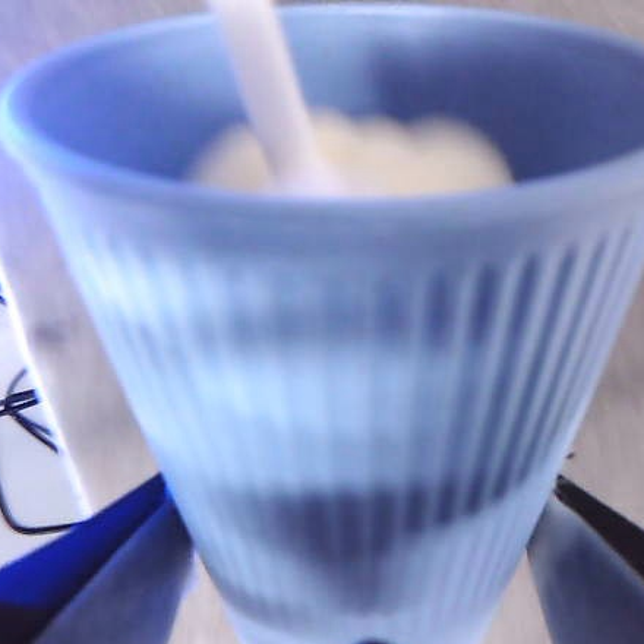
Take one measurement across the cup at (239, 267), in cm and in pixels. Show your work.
Actual size ≈ 7.4 cm
Edges: (25, 172), (580, 420)
Size in pixels = sqrt((580 - 25)^2 + (420 - 172)^2) = 608 px
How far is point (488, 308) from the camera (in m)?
0.065
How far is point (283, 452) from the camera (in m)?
0.076
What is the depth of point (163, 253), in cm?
6.3
